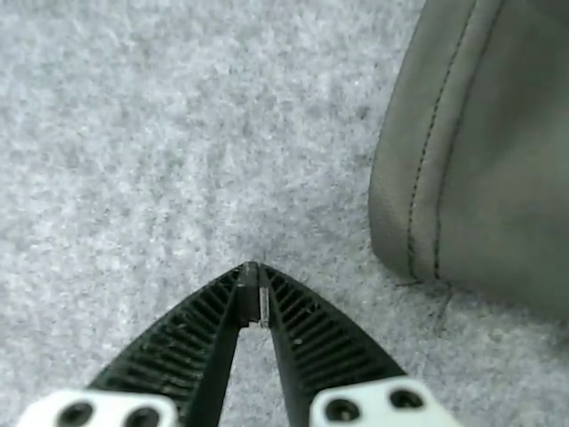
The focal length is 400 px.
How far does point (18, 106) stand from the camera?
0.118 metres

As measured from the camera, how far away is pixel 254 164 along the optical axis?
12.0cm

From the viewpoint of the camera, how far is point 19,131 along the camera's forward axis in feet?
0.393

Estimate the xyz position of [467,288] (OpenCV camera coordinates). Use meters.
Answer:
(0.058, 0.024, 0.122)

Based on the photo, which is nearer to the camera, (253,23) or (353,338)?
(353,338)

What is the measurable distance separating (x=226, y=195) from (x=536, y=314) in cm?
10.3

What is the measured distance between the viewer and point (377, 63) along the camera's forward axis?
0.372ft

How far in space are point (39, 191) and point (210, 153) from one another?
54 mm

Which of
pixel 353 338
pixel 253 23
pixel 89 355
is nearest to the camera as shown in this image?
pixel 353 338

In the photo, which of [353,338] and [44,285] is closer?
[353,338]

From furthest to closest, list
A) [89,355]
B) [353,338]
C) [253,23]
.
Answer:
[89,355] > [253,23] > [353,338]

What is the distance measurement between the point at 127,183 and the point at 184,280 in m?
0.035

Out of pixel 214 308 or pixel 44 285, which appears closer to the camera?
pixel 214 308

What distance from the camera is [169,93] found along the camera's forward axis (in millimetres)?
116

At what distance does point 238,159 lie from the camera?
4.70 inches

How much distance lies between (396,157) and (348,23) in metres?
0.039

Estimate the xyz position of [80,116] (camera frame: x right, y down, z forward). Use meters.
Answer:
(-0.056, -0.027, 0.118)

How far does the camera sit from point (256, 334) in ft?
0.427

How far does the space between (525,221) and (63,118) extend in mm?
133

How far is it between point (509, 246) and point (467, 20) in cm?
6.1

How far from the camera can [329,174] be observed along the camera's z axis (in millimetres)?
120

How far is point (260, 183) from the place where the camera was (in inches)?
4.75

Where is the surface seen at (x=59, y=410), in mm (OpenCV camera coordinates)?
(-37, 35, 70)
